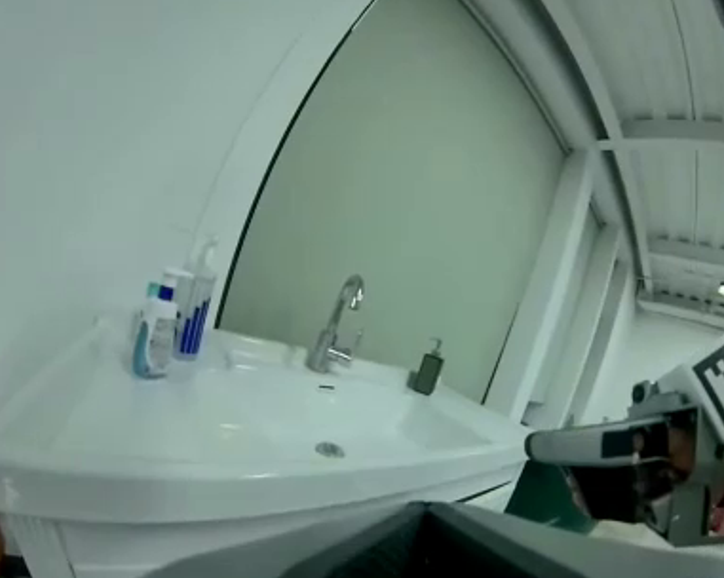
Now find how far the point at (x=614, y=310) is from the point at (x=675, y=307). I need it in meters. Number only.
1.09

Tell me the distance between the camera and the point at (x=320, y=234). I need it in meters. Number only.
0.95

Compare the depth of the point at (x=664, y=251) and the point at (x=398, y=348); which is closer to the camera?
point at (x=398, y=348)

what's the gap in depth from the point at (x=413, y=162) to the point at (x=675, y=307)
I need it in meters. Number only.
1.17

